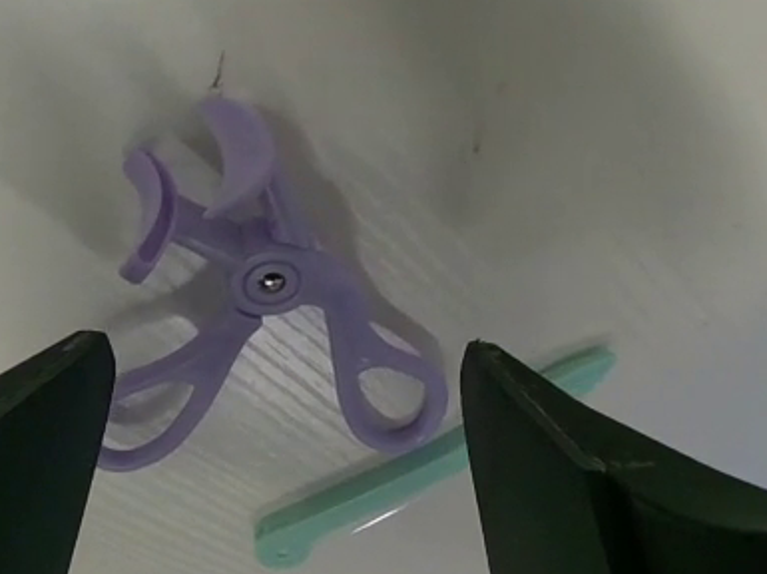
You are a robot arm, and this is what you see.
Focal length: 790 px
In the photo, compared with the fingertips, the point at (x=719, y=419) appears lower.
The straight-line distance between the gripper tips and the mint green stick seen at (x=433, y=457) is 7.1 cm.
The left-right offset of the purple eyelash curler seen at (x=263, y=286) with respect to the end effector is 0.4 cm left.
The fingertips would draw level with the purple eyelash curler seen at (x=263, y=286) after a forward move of 1.3 cm.
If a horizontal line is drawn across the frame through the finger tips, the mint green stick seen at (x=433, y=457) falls below it.
